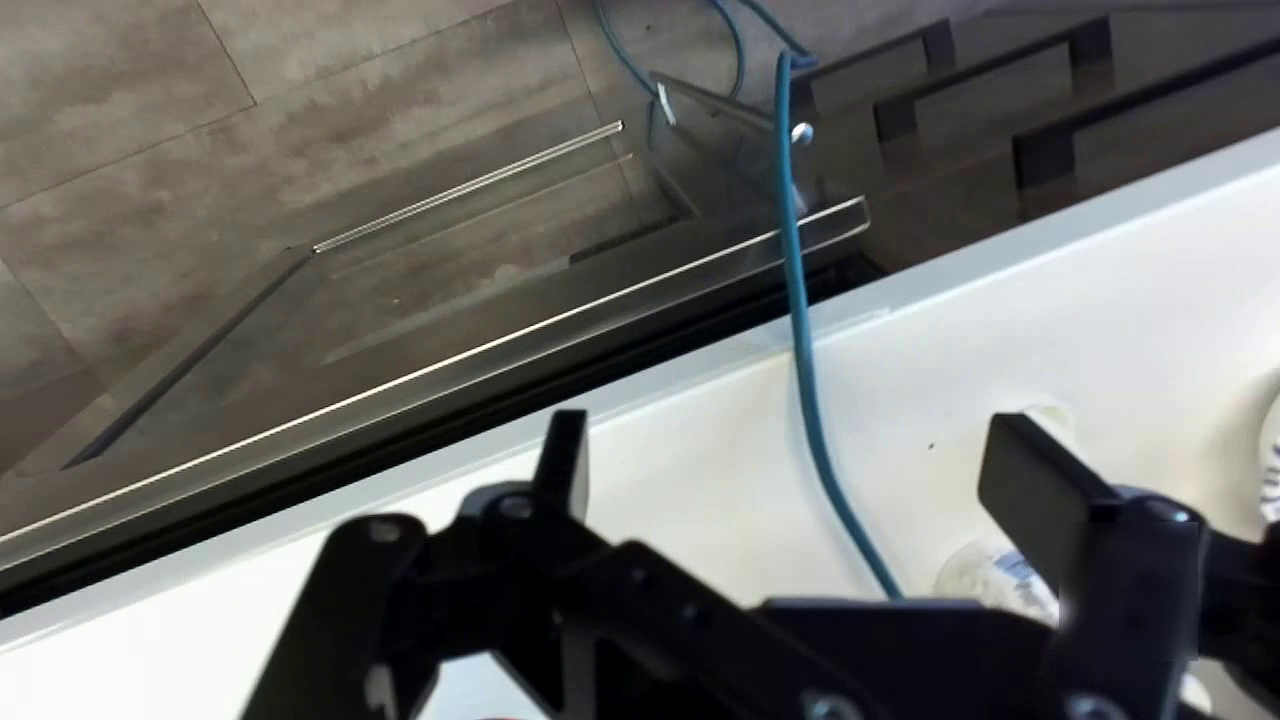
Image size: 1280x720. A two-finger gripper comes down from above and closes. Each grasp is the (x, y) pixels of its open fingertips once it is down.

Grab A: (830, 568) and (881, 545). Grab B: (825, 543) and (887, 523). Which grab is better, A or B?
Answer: B

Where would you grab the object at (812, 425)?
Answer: [[798, 487], [854, 465]]

